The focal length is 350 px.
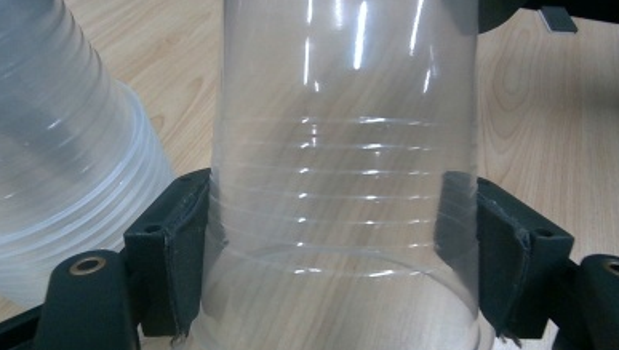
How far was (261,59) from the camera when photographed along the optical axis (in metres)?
0.074

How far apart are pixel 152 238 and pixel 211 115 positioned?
0.191 m

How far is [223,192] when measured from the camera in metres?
0.082

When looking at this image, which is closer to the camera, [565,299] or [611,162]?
[565,299]

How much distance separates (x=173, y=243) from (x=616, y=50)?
1.251ft

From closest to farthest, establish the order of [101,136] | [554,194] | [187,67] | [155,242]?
1. [155,242]
2. [101,136]
3. [554,194]
4. [187,67]

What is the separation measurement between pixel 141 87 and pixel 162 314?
24.2 cm

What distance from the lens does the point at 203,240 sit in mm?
87

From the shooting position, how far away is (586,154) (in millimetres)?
222

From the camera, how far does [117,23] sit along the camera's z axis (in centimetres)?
33.7

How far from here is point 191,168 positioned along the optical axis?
214mm

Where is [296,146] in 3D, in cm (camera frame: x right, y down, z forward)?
(-0.3, -0.6, 7.2)

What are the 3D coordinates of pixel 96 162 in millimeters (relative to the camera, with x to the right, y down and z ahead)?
(-58, -3, 91)

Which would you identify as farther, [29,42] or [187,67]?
[187,67]

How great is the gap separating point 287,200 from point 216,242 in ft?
0.079

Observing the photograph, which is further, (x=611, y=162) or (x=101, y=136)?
(x=611, y=162)

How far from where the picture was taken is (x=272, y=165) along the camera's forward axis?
74mm

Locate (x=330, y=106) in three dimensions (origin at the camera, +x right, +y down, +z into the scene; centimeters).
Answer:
(0.4, -1.4, 7.1)

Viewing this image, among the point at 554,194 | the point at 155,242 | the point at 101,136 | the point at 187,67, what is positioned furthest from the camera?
the point at 187,67

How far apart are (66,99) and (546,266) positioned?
11.2 cm

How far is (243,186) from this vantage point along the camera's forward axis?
77 mm

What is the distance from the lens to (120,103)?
0.102m

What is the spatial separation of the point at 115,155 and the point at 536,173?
22.4 centimetres
